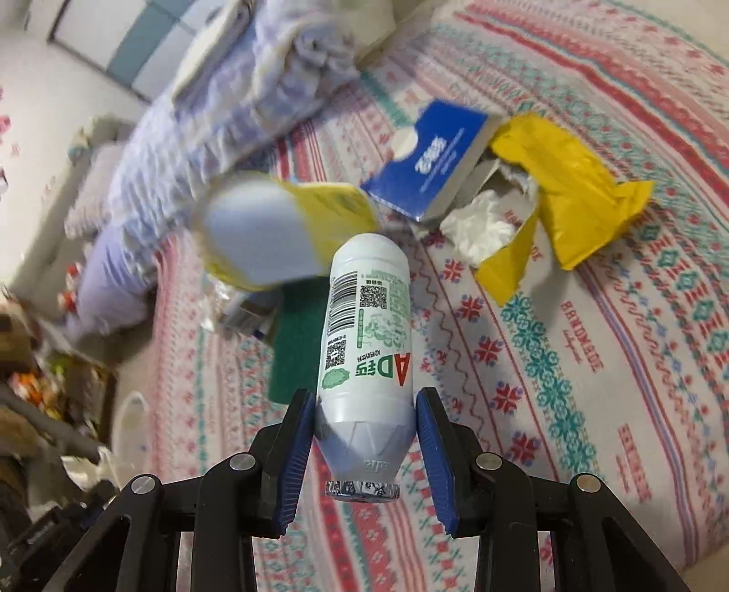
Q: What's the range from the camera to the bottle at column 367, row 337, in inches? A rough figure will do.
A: 4 in.
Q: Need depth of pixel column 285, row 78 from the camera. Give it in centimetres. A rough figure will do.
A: 28 cm.
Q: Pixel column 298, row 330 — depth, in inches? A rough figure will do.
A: 8 in.
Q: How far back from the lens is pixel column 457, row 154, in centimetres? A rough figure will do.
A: 15 cm.
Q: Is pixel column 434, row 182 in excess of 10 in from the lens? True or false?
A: False.
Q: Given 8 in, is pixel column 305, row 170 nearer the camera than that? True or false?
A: False.
